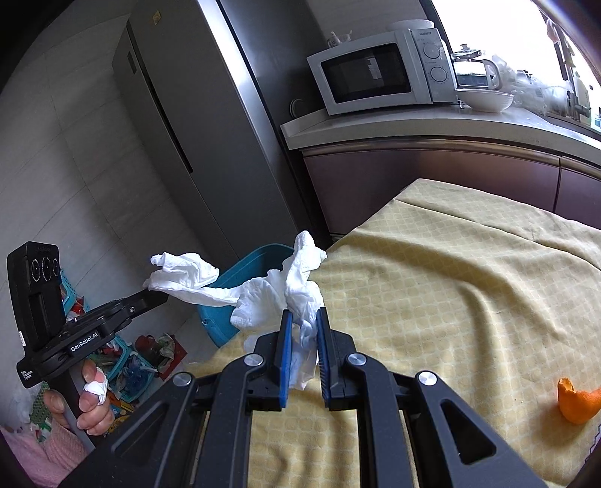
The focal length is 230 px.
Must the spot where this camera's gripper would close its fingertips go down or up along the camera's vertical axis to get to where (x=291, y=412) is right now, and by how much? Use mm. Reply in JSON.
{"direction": "down", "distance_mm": 81}

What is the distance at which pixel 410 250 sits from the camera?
0.226m

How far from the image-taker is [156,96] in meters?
0.667

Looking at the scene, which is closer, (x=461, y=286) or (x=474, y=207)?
(x=461, y=286)

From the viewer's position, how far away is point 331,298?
0.224m

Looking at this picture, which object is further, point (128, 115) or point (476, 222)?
point (128, 115)

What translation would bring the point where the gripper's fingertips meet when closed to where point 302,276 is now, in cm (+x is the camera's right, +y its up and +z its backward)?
(-0.1, 2.7, -0.6)

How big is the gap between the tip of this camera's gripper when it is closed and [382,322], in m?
0.089

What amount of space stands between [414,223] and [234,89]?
0.577m

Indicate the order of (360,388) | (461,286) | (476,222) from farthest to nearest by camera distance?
(476,222), (461,286), (360,388)

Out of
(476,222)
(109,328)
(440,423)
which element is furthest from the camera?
(476,222)

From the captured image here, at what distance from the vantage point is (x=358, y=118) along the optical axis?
0.555 m

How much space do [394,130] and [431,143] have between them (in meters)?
0.089

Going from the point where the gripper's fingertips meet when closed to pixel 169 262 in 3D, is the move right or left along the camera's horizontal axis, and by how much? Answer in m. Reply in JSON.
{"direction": "left", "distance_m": 0.107}

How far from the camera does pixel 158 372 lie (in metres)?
1.101

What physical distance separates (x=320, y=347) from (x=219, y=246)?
1.284 metres

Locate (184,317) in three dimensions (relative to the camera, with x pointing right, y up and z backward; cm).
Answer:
(-83.4, -40.6, -144.7)

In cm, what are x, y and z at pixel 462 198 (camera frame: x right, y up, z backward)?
(23.2, 8.9, -26.5)

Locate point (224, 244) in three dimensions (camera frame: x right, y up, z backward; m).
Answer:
(-0.428, 0.085, -1.215)

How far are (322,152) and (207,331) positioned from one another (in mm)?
544

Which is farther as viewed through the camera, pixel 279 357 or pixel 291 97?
pixel 291 97

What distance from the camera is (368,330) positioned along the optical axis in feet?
0.600

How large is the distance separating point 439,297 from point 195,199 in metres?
1.150

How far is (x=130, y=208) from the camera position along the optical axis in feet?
3.468

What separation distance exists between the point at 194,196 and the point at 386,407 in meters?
1.194

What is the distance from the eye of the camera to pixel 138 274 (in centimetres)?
116.2

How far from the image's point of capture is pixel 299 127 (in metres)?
0.647
